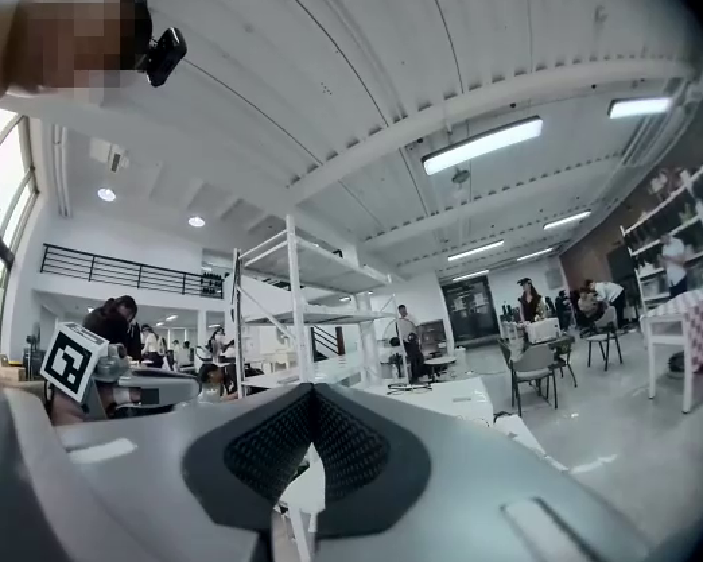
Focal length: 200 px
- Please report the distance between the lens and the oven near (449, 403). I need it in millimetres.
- 461 millimetres
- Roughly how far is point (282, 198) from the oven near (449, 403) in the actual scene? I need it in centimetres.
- 216 centimetres
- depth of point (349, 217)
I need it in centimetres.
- 293 centimetres
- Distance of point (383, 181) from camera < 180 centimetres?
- no
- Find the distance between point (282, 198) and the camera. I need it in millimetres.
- 1982 millimetres
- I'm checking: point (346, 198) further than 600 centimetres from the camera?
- no
